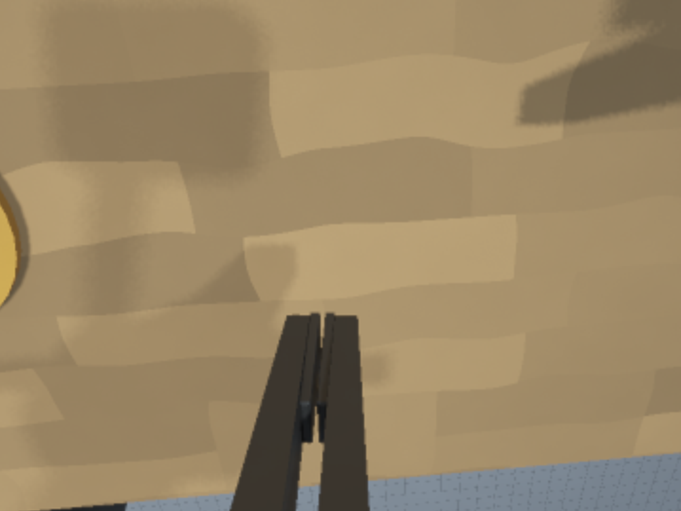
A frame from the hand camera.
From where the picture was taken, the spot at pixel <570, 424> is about 0.273 metres away.
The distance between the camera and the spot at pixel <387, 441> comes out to 0.275 metres.
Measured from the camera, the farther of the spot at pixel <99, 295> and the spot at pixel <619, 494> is the spot at pixel <619, 494>.
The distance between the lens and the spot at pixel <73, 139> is 0.189 metres.
